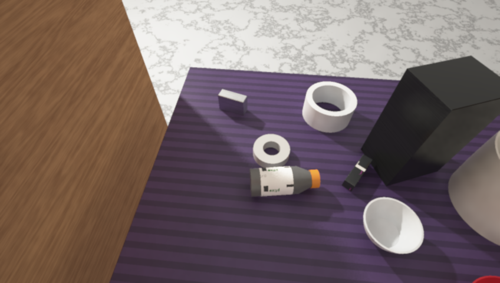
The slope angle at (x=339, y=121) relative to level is 90°.
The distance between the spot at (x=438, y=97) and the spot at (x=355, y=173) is 6.8 in.
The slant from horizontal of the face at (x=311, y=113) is 90°.
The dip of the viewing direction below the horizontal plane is 52°.
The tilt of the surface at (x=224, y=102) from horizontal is 90°.
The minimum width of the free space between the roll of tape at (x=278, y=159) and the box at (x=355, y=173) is 4.0 in.
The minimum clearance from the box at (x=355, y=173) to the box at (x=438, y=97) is 0.2 in.
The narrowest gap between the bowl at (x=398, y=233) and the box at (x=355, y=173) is 1.6 in.
